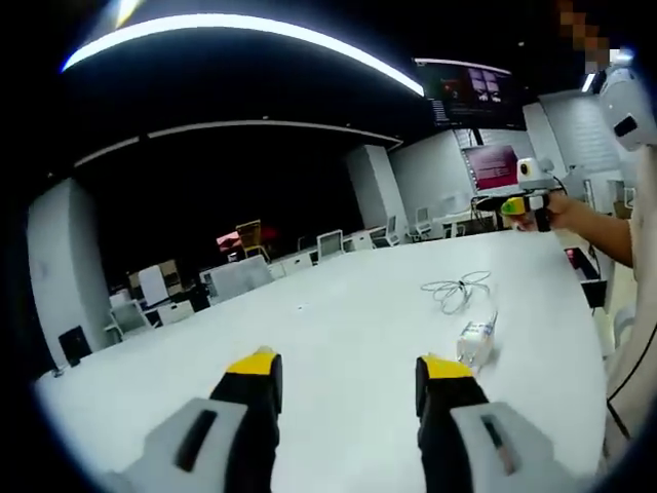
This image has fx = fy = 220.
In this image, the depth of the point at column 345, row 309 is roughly 46.7 cm.
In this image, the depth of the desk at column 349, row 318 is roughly 41.2 cm.
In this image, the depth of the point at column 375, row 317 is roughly 38.5 cm.
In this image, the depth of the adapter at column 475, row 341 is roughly 17.4 cm.
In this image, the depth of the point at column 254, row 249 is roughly 280.7 cm.
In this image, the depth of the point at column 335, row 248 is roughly 294.4 cm.
